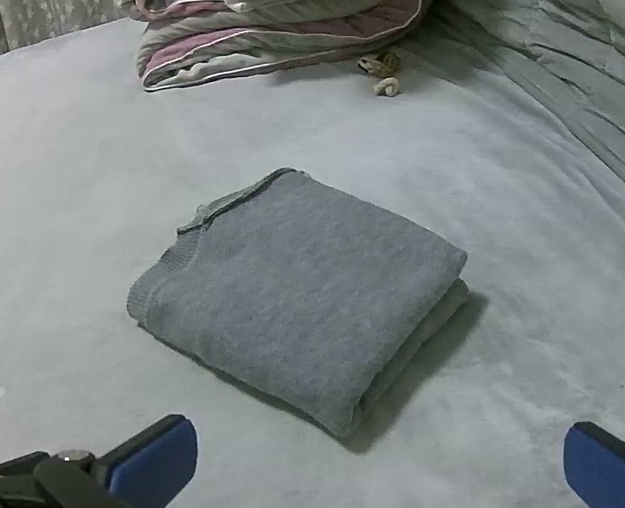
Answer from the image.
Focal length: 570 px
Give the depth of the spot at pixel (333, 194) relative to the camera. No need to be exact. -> 410 millimetres
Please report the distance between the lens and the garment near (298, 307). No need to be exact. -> 334 millimetres
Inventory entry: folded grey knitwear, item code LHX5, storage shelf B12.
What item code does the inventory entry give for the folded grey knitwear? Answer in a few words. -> LHX5
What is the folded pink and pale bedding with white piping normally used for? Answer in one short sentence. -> It is used to keep a person warm in bed.
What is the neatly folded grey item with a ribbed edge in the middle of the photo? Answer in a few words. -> A folded knit garment
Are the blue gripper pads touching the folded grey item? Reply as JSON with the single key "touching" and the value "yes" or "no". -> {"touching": "no"}
